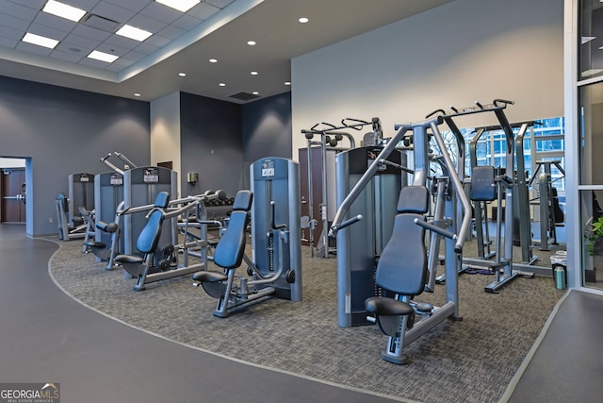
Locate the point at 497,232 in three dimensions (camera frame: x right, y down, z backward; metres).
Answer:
(2.31, 0.36, -4.33)

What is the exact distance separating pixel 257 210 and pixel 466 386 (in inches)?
106

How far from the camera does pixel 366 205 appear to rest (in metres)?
3.16

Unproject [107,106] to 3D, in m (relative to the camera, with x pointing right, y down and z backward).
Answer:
(-5.70, -2.80, -10.85)

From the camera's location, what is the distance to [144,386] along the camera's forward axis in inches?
82.0

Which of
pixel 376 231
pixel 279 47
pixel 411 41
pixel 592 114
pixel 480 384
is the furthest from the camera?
pixel 279 47

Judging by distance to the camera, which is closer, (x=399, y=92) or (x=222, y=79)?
(x=399, y=92)

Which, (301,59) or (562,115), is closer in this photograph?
(562,115)

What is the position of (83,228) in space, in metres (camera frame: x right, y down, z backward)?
(-5.64, 0.71, -9.53)

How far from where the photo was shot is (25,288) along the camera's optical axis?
4.32m

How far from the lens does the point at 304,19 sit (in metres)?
6.24

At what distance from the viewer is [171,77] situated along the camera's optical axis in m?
9.29

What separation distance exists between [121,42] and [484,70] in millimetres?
7004

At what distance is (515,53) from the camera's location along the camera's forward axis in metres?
5.24

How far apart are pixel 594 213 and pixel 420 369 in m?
3.10

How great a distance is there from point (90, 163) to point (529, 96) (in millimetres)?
10581

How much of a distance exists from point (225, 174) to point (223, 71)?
12.1ft

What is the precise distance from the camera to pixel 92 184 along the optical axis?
9.87 m

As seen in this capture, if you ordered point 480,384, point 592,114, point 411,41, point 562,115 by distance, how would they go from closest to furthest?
1. point 480,384
2. point 592,114
3. point 562,115
4. point 411,41

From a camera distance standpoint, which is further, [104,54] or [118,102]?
[118,102]

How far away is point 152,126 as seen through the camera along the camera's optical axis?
1170 cm

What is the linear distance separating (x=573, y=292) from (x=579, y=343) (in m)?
1.59

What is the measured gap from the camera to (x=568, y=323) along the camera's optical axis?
2965 mm
